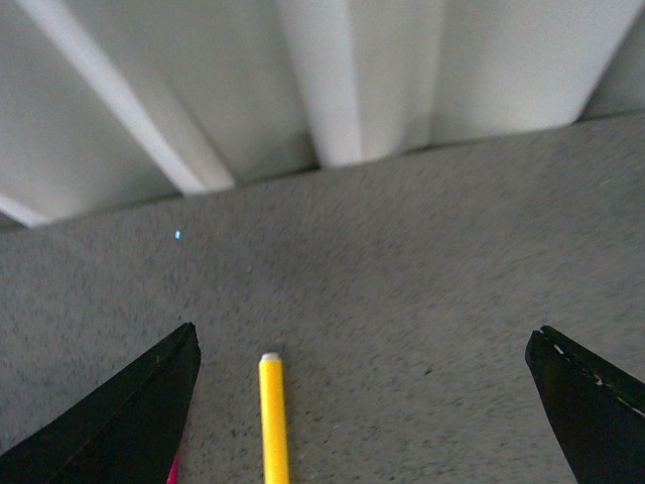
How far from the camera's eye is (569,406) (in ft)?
0.273

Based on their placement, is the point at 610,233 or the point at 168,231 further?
the point at 168,231

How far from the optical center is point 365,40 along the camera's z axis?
23.1 centimetres

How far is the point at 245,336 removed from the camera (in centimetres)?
30.6

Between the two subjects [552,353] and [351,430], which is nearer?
[552,353]

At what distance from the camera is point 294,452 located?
0.869 feet

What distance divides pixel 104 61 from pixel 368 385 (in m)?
0.260

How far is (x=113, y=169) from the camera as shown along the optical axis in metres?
0.382

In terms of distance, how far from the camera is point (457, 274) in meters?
0.300

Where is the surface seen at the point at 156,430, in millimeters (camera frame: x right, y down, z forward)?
(-34, 37, 81)

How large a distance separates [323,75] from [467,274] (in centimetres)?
17.7

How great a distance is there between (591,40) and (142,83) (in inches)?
11.69

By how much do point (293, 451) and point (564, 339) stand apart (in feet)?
0.731

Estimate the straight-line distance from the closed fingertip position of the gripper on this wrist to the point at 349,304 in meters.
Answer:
0.205

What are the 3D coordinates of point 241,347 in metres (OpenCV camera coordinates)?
(-0.062, 0.076, 0.303)

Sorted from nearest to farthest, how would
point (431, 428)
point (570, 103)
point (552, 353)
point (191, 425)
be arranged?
point (552, 353)
point (431, 428)
point (191, 425)
point (570, 103)

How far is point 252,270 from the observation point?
0.330m

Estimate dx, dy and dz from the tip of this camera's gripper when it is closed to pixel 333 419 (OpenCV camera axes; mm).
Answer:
(-1, 94, 169)

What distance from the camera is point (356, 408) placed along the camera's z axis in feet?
0.888

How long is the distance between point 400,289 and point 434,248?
4.3 centimetres

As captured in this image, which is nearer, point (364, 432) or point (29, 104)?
point (364, 432)

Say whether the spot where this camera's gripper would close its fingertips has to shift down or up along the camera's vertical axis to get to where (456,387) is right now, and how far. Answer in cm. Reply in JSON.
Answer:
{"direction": "down", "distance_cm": 7.1}

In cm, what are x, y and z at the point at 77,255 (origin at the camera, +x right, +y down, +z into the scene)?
(-22.6, 0.8, 36.7)

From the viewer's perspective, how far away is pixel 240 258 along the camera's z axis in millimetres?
336

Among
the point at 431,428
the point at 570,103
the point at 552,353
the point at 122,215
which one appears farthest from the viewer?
the point at 122,215

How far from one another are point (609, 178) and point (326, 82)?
23.4 cm

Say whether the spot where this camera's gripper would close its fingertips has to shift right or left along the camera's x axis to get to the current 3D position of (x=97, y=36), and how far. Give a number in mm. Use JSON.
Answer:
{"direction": "left", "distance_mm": 129}
